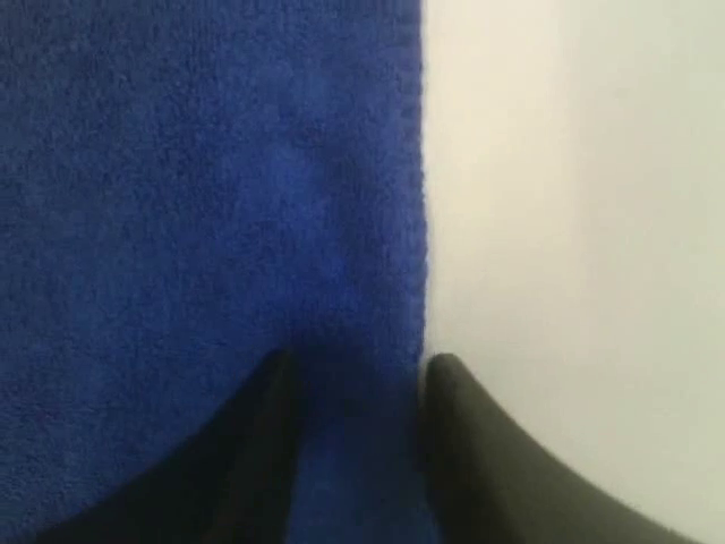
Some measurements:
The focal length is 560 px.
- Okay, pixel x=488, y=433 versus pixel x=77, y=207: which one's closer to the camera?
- pixel x=488, y=433
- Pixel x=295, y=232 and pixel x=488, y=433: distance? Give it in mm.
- 55 millimetres
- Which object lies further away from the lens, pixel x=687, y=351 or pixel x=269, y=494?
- pixel x=687, y=351
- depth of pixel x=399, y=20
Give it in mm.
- 113 millimetres
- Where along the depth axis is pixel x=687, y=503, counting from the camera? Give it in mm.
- 125 millimetres
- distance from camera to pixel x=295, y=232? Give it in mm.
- 117 millimetres
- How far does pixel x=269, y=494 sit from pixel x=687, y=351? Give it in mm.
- 93 millimetres
